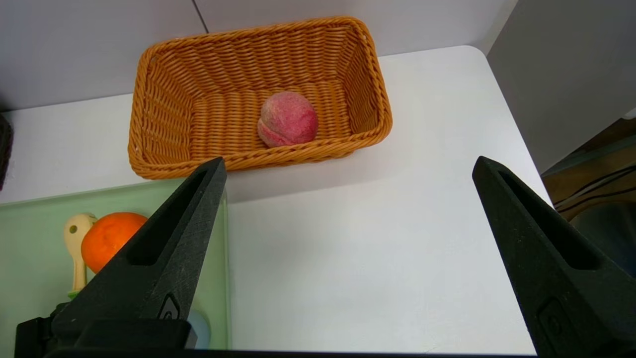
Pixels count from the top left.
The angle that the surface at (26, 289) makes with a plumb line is 90°.
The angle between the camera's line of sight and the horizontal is 65°.
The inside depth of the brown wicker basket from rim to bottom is 0.079 meters.
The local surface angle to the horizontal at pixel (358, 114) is 72°.
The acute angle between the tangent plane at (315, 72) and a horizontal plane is 69°.
